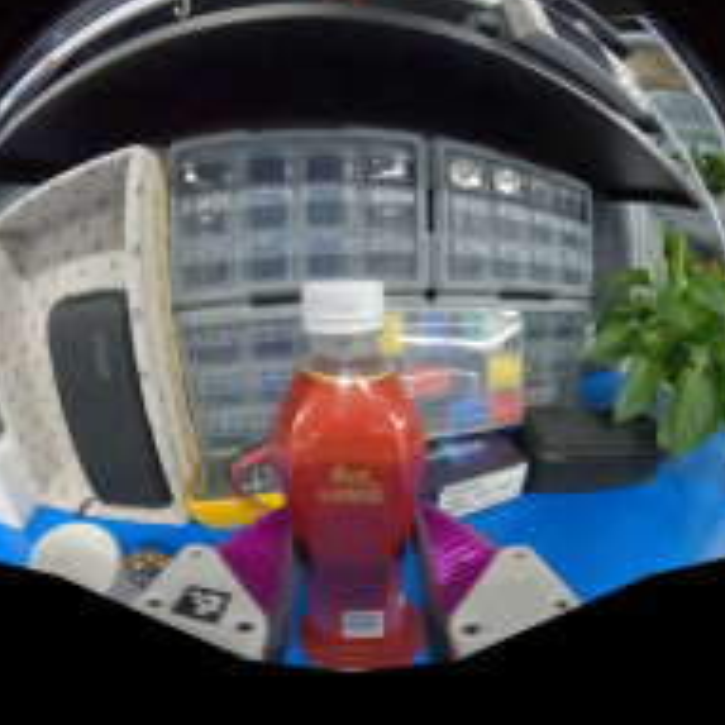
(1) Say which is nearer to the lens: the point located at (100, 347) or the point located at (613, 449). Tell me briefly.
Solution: The point located at (100, 347), it seems.
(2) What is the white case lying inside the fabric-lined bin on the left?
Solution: The case-like object in that bin is black or dark grey, not white.
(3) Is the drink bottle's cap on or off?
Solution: On
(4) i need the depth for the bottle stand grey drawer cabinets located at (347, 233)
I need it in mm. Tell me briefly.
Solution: I'd say 323 mm.
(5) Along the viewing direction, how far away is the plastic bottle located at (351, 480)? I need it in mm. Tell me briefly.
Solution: About 101 mm from the camera.
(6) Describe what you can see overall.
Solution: A gripper with purple ribbed fingers is around a bottle of red drink on a blue surface. Behind it are grey cabinets of small clear drawers, with a fabric-lined bin on the left and a leafy green plant on the right. A dark shelf runs across the top.
